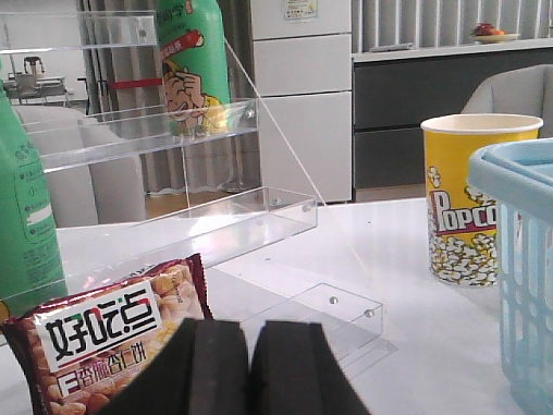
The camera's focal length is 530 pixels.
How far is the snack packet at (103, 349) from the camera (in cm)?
35.6
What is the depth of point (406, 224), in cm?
80.8
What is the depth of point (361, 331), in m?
0.528
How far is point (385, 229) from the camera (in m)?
0.800
